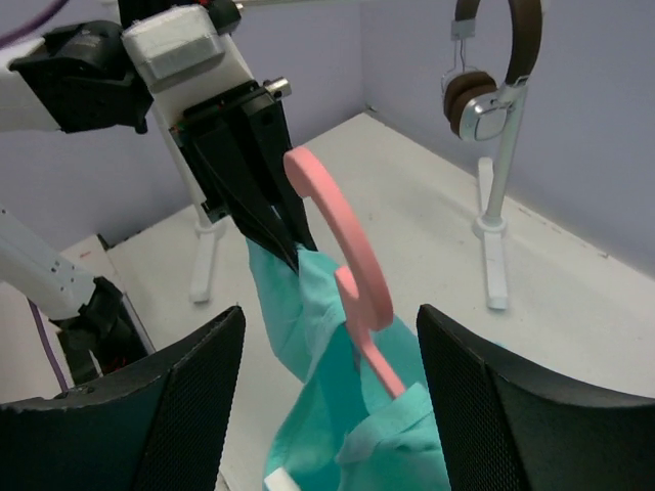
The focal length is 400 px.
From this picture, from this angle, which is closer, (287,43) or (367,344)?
(367,344)

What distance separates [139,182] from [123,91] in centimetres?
61.8

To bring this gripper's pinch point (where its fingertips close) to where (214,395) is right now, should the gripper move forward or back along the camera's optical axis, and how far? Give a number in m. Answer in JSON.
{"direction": "back", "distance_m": 0.039}

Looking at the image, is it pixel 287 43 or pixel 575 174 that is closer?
pixel 575 174

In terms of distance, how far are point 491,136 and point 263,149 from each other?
16.66 inches

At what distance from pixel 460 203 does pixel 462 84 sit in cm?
30.1

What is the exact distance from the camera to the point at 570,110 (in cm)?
66.2

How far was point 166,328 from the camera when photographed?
688 millimetres

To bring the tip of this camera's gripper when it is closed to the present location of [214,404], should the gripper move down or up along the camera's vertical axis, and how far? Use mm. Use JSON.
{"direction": "down", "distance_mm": 24}

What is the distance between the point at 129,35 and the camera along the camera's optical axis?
0.613 feet

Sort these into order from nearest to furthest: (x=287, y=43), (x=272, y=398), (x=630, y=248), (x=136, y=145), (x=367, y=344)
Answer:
(x=367, y=344)
(x=272, y=398)
(x=630, y=248)
(x=136, y=145)
(x=287, y=43)

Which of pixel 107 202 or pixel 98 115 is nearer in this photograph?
pixel 98 115

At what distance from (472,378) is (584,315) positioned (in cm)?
65.0

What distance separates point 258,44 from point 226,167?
0.70 meters

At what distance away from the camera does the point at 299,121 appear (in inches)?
39.71

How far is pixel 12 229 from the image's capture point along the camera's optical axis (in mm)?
460

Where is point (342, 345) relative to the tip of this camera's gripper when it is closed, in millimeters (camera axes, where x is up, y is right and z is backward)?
(-36, 5, -82)

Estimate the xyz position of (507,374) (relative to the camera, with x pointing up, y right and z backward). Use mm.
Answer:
(-26, 37, -85)

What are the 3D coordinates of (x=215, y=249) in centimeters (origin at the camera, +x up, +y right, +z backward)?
(0.5, -23.4, -78.3)

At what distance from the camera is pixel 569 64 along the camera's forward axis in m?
0.62

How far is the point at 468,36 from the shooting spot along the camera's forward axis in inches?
21.72

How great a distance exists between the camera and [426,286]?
0.69 meters

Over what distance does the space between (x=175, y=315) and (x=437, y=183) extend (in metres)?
0.58

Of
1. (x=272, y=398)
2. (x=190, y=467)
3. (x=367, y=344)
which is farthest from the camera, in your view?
(x=272, y=398)

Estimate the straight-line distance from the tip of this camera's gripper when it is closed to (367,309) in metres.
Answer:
0.01

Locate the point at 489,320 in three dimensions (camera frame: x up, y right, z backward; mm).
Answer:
(-110, 246, -639)

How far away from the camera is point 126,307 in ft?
2.37
